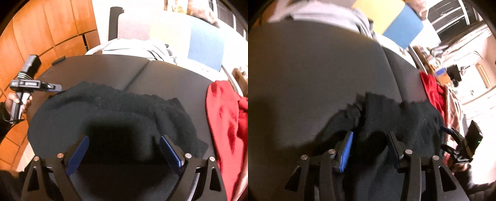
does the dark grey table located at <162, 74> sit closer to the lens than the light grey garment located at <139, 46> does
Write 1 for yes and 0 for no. 1
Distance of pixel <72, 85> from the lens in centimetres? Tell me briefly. Somewhere near 34.3cm.
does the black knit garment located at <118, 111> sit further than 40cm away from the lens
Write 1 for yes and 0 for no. 0
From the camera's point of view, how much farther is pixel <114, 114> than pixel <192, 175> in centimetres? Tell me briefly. Something like 15.8cm.
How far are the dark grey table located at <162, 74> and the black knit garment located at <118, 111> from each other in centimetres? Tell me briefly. Just about 23.8cm.
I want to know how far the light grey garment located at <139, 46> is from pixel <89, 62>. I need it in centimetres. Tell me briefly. Somewhere around 43.6cm.
